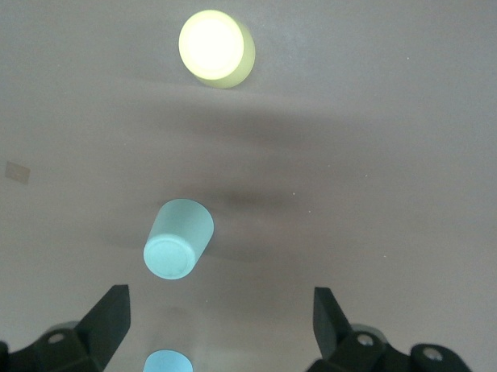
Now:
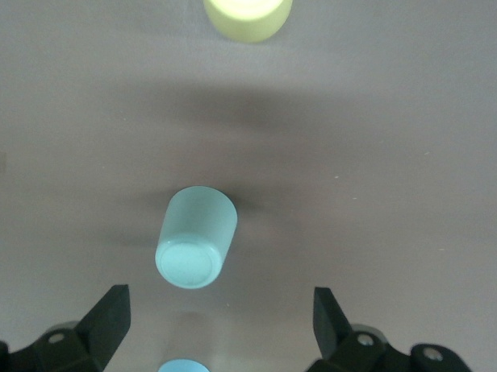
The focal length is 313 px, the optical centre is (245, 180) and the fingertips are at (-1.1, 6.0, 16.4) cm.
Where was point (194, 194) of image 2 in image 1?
[179, 205]
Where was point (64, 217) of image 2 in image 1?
[71, 222]
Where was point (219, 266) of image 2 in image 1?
[194, 263]
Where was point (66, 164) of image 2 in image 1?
[77, 179]
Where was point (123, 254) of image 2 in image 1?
[118, 253]
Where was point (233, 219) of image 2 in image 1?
[210, 225]
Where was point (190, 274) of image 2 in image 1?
[169, 268]
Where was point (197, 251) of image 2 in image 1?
[176, 249]
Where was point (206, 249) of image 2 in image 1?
[184, 248]
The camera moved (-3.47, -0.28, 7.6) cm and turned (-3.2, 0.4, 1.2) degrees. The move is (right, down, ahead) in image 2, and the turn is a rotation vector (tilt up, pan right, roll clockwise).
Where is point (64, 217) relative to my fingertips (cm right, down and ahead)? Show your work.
In image 1: (71, 222)
Lens distortion: small, but the parallax is too slight for a reliable depth
Depth by eye ≈ 34.0 cm
Right of the camera ≈ -19.9 cm
Down from the camera ≈ 4.0 cm
Offset = (right, down, depth) - fingertips = (-19.9, 4.0, 34.0) - (-1.1, 6.0, 16.4) = (-18.8, -2.0, 17.6) cm
If I closed now, would that point be between the fingertips? no
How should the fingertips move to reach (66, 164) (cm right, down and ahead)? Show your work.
In image 1: (77, 179)
Lens distortion: small
Without the rotation = (77, 179) rotated by (3.2, -0.4, -1.2) degrees = (74, 165)
Shift in x = 74 - 66 = 8 px, too small to triangulate
Depth by eye ≈ 31.8 cm
Right of the camera ≈ -18.4 cm
Down from the camera ≈ -1.7 cm
Offset = (right, down, depth) - fingertips = (-18.4, -1.7, 31.8) - (-1.1, 6.0, 16.4) = (-17.3, -7.7, 15.4) cm
If I closed now, would that point be between the fingertips? no
